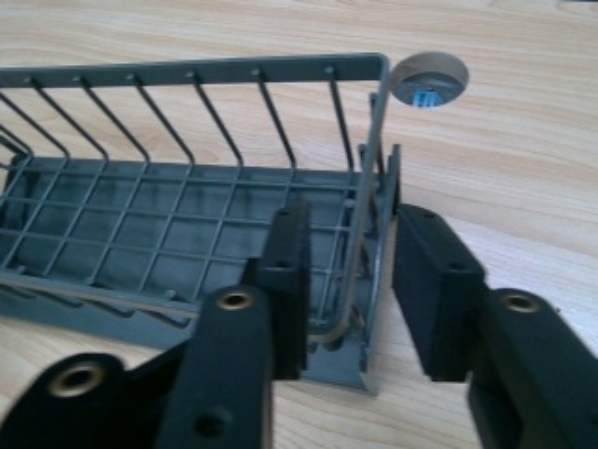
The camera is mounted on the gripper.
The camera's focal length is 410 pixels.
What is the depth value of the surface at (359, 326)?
0.162 metres

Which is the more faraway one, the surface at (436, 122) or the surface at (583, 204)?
The surface at (436, 122)

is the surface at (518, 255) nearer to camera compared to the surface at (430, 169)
Yes

